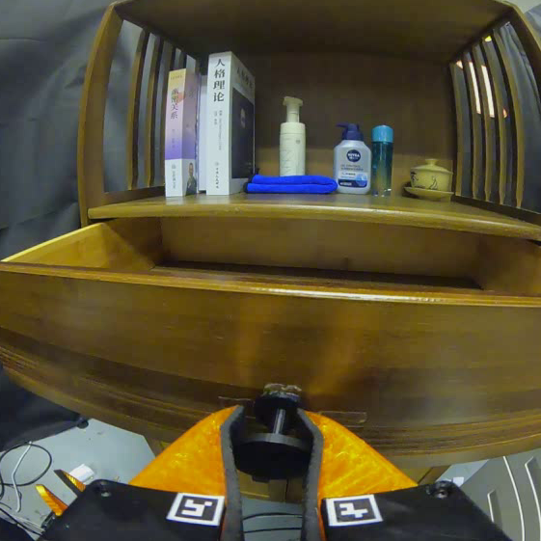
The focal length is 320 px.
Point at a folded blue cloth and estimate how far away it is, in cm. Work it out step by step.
Position in the image: (290, 183)
Edges: (248, 183), (337, 185)
Apparent span = sqrt((337 - 248)^2 + (185 - 183)^2) = 89 px
Actual span: about 13.3 cm
Distance from the camera = focal length * actual span / apparent span = 320 * 13.3 / 89 = 47.8 cm
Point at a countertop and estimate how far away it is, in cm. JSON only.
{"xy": [319, 208], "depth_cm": 28.2}
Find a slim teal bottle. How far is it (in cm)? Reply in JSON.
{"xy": [383, 158], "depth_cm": 46.6}
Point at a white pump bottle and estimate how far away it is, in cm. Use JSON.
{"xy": [291, 137], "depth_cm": 46.7}
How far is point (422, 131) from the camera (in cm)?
51.1
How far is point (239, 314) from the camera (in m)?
0.132
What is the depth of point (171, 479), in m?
0.078
